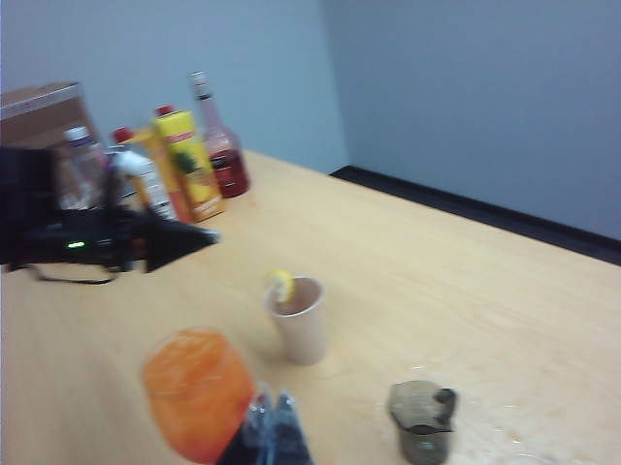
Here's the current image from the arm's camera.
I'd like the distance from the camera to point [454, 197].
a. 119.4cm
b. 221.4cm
b
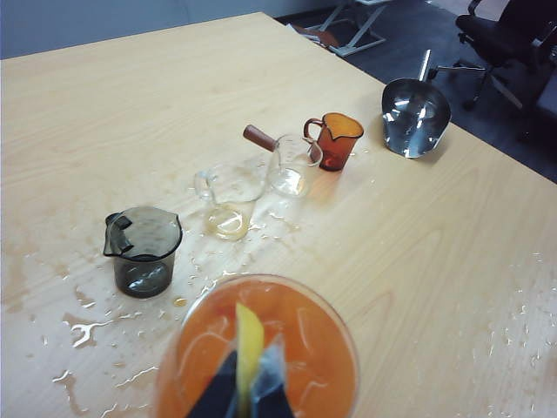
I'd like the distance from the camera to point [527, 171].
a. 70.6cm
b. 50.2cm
a
